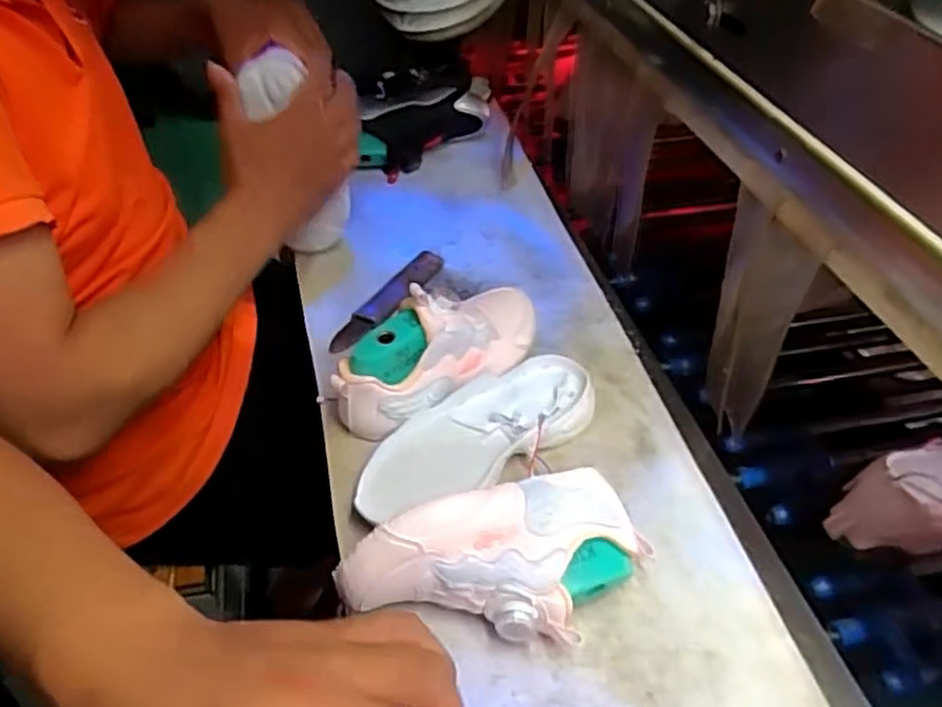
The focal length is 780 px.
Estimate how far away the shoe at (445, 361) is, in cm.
62.4
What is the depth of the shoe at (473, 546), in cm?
47.6
